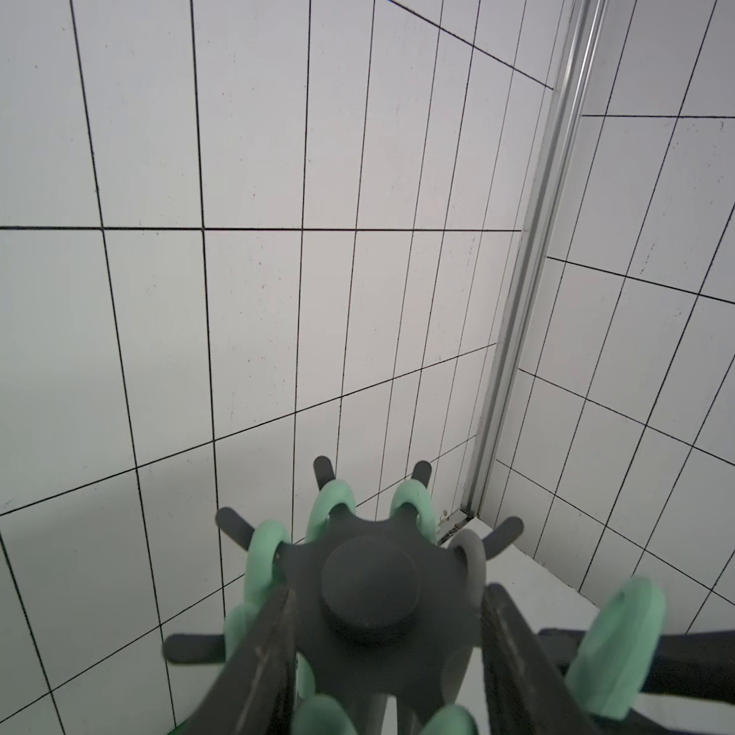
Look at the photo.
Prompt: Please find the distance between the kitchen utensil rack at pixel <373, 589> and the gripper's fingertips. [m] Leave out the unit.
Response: 0.004

